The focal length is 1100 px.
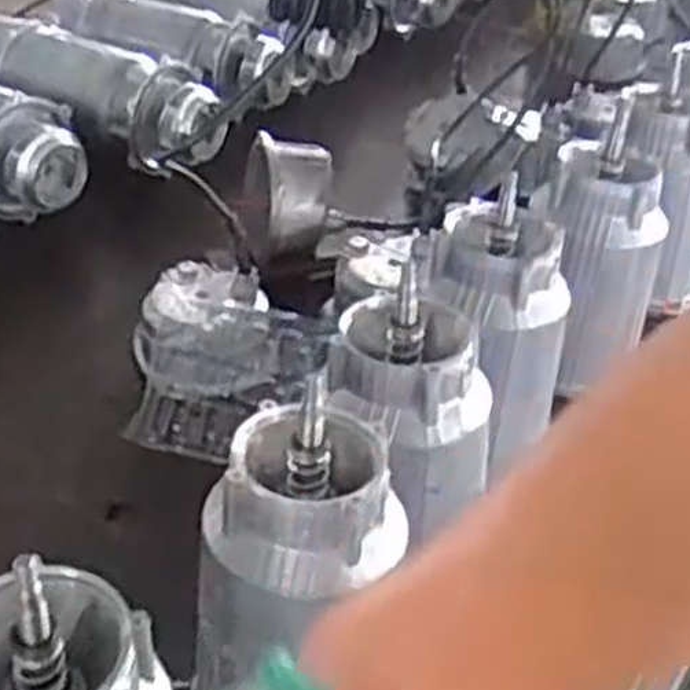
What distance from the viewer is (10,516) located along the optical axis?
33.82 inches

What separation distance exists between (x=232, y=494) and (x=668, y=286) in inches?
28.43

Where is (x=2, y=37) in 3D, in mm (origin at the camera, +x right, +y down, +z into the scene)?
(-455, -407, 1390)

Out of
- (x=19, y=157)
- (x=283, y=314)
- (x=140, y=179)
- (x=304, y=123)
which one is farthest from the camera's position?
(x=304, y=123)

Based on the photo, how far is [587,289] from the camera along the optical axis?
994 millimetres

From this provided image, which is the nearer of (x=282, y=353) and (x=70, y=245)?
(x=282, y=353)

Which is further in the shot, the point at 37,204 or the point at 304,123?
the point at 304,123

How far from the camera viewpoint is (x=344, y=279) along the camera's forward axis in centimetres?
108.7

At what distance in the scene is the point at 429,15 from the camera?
1867 millimetres

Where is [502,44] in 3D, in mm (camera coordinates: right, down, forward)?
(281, -537, 1942)

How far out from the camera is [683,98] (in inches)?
45.89

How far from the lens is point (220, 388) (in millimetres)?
998

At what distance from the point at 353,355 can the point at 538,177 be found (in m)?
0.76

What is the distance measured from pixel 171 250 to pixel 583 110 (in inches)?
23.92

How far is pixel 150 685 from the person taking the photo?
552mm

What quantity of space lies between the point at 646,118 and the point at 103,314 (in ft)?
1.93

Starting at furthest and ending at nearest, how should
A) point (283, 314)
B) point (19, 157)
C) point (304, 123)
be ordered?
point (304, 123)
point (19, 157)
point (283, 314)

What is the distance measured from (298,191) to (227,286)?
0.608 ft

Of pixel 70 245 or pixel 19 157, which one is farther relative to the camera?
pixel 70 245

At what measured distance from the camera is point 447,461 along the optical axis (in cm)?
74.1

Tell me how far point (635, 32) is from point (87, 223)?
99.3 cm

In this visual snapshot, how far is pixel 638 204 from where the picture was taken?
3.163 feet

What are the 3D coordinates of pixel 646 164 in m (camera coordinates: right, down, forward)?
(0.268, -0.163, 0.996)
